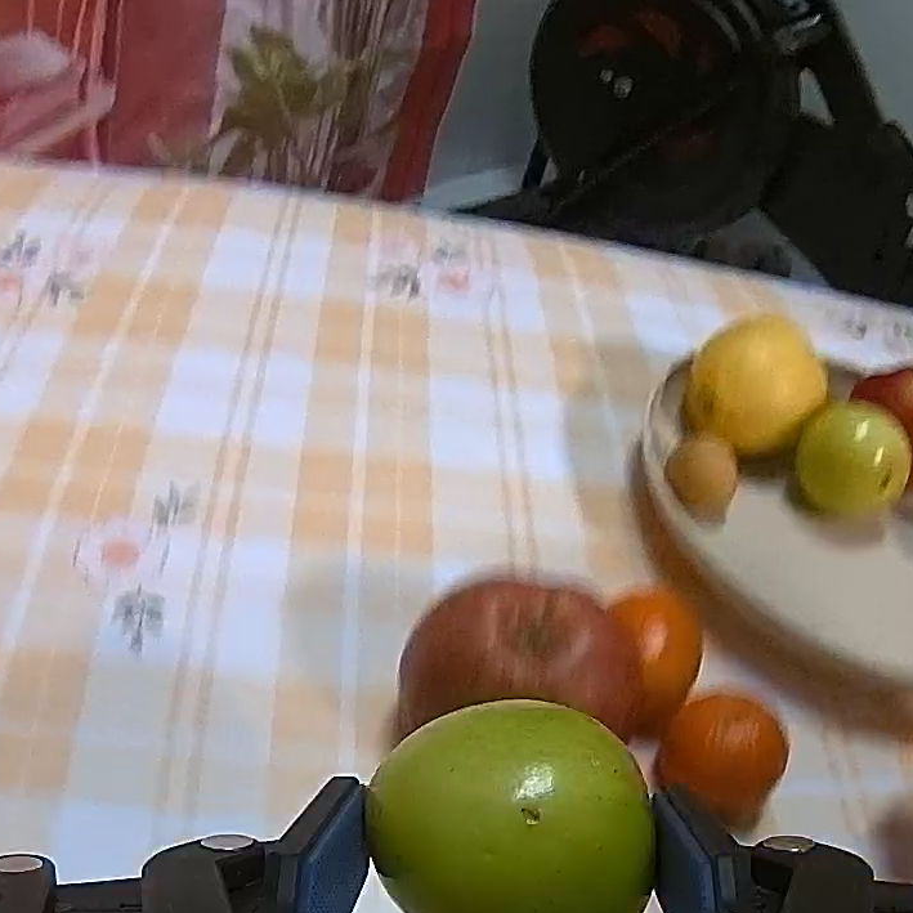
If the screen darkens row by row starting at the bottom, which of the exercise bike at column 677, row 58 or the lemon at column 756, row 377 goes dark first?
the lemon
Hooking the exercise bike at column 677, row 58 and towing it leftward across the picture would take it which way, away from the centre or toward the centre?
toward the centre
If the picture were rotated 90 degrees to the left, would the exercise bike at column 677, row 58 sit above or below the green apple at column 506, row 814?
above
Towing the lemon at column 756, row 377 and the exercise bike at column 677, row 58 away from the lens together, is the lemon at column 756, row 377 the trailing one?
yes
